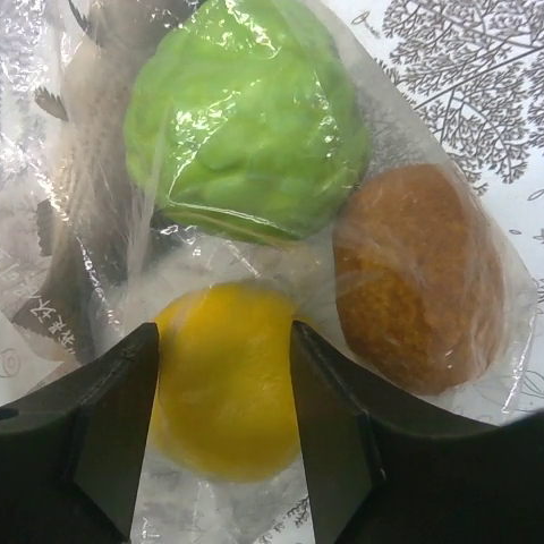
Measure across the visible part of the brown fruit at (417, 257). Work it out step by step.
Real size ≈ 7.2 cm
Edges: (412, 166), (425, 393)
Apparent size = sqrt((425 - 412)^2 + (393 - 166)^2) = 227 px
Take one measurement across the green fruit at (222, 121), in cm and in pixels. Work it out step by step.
Real size ≈ 8.1 cm
Edges: (126, 121), (360, 121)
Apparent size = 360 - 126 = 234 px
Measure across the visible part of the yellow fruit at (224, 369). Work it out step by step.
Real size ≈ 6.5 cm
Edges: (224, 283), (224, 479)
Apparent size = 479 - 283 = 196 px
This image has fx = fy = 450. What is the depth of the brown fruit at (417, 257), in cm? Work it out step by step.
Distance from the camera = focal length * real size / apparent size = 450 * 7.2 / 227 = 14.3 cm
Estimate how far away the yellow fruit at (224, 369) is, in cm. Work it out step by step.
Distance from the camera = focal length * real size / apparent size = 450 * 6.5 / 196 = 14.9 cm
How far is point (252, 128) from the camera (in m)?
0.136
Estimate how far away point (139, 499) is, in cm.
24.9
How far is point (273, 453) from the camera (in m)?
0.144
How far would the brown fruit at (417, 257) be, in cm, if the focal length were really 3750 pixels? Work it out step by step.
Distance from the camera = focal length * real size / apparent size = 3750 * 7.2 / 227 = 118.9 cm
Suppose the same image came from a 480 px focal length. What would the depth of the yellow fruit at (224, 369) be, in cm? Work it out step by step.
Distance from the camera = focal length * real size / apparent size = 480 * 6.5 / 196 = 15.9 cm
